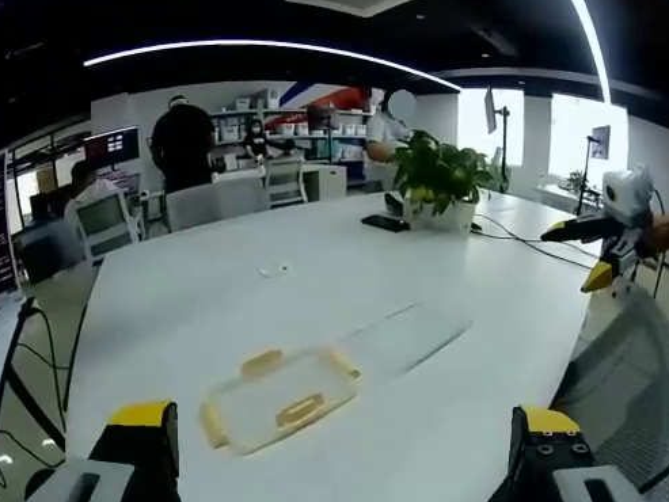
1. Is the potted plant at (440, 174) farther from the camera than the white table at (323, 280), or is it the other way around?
potted plant
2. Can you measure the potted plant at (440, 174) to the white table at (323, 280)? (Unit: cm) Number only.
52.2
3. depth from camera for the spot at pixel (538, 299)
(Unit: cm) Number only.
49.9
